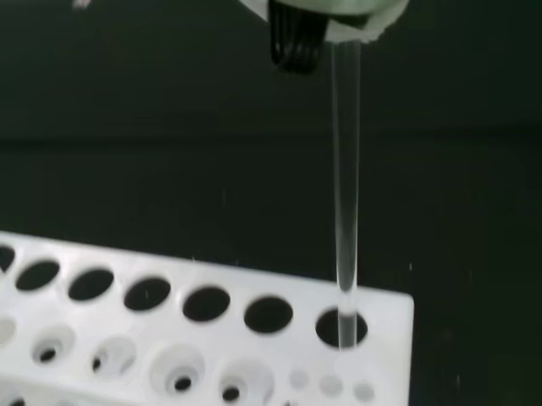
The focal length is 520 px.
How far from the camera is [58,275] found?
0.260m

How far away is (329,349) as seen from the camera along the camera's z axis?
0.208 m

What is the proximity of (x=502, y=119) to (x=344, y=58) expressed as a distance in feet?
0.571

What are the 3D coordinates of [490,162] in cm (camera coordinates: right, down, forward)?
(17.1, -3.2, 41.1)

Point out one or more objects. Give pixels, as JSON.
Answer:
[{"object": "glass rod", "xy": [346, 194]}]

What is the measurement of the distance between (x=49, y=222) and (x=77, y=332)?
203mm

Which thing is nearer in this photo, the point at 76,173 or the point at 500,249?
the point at 500,249

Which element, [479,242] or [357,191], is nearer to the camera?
[479,242]

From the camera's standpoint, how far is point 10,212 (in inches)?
16.22

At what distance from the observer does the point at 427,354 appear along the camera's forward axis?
0.980ft

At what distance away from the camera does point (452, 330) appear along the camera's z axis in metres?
0.309

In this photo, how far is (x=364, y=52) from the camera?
552mm

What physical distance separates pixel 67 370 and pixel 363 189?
256mm

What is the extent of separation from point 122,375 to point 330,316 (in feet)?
0.292

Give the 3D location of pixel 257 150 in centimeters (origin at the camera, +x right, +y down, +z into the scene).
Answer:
(-1.3, -4.6, 44.5)

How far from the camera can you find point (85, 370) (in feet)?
0.688

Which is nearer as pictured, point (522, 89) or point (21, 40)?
point (522, 89)

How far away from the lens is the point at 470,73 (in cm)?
50.6
